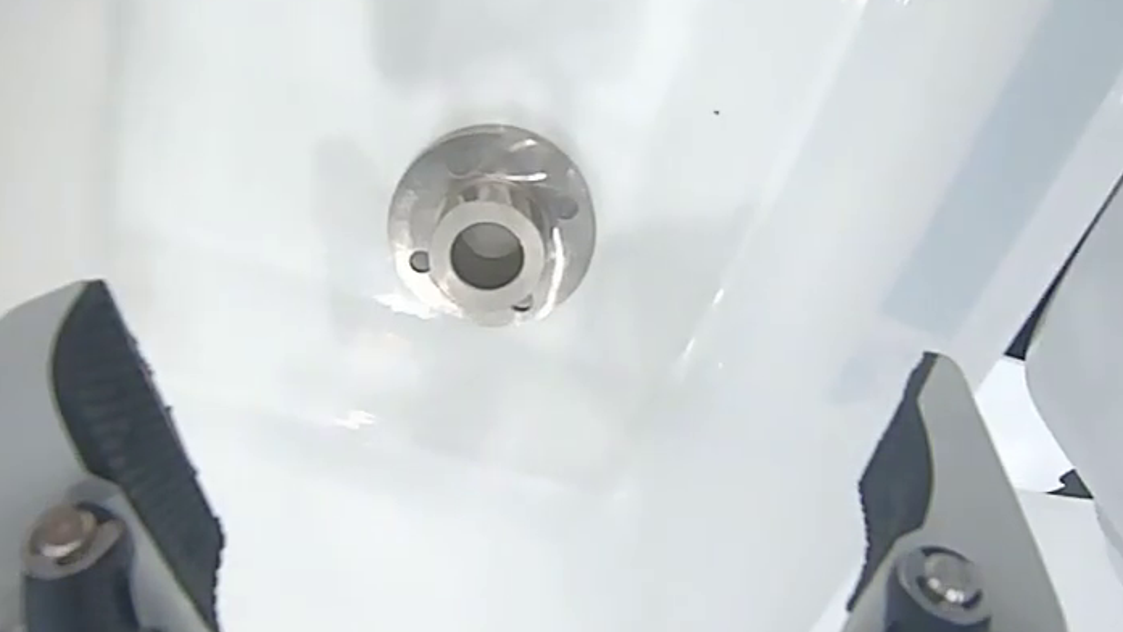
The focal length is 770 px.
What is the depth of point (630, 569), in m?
0.267
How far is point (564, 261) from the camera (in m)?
0.203
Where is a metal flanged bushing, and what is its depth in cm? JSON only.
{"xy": [492, 220], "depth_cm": 18.9}
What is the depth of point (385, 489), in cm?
25.7
